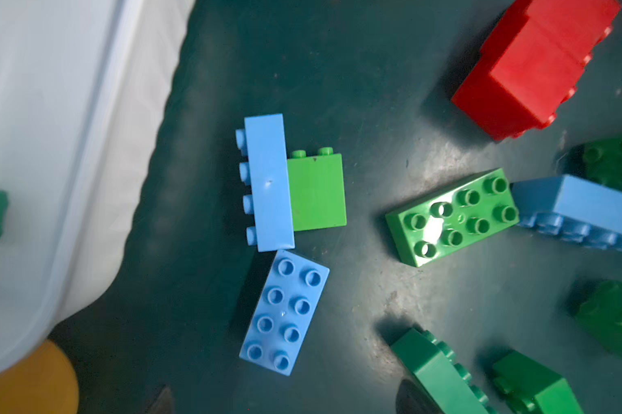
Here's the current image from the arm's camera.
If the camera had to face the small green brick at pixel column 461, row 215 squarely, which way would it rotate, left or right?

Right.

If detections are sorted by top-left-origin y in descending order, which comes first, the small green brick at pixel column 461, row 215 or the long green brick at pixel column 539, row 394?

The long green brick.

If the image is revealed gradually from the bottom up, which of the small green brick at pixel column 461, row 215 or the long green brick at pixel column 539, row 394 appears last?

The small green brick.

